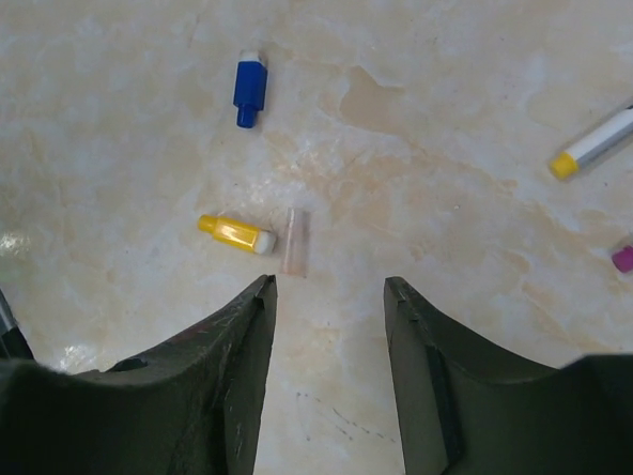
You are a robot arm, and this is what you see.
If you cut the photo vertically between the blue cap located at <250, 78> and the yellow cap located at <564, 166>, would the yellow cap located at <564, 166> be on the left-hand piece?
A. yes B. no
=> B
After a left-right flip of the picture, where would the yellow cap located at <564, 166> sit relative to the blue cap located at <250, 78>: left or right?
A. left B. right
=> A
